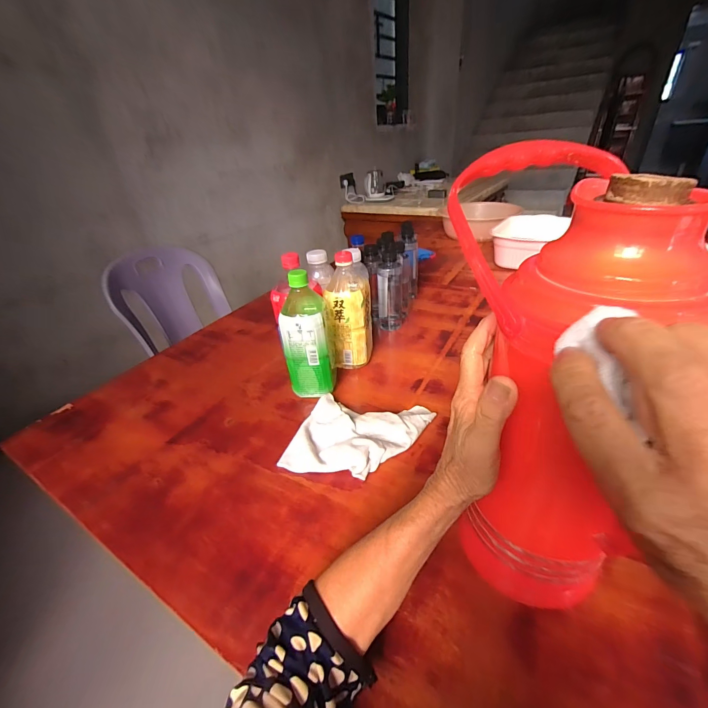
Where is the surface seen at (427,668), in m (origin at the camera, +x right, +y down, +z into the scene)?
(0.063, 0.273, 0.291)

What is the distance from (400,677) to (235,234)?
216.6 centimetres

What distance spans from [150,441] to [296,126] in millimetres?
2256

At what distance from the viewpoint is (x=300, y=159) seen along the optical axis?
2.208 meters

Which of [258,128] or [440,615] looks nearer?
[440,615]

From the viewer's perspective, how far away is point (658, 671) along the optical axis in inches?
10.77

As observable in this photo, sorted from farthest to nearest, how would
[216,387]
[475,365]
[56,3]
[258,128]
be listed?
[258,128]
[56,3]
[216,387]
[475,365]

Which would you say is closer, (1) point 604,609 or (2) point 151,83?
(1) point 604,609

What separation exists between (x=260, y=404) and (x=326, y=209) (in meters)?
2.207

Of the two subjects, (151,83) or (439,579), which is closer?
(439,579)

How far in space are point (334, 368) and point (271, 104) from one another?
203.6 cm

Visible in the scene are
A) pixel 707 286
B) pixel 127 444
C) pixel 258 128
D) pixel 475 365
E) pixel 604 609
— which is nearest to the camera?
pixel 707 286

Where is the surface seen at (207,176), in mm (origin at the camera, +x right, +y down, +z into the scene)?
(-790, -957, 1810)

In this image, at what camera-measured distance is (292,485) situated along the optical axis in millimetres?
452

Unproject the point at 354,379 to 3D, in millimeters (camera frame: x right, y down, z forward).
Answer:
(1, 48, 641)

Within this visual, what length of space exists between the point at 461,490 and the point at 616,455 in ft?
0.430

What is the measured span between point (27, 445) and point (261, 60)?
87.04 inches

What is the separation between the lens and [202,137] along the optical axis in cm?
173.4

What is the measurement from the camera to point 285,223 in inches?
88.96

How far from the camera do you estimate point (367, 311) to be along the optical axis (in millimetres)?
626

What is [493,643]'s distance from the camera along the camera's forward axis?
29.9 cm

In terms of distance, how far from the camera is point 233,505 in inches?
17.42

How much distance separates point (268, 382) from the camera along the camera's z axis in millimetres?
661
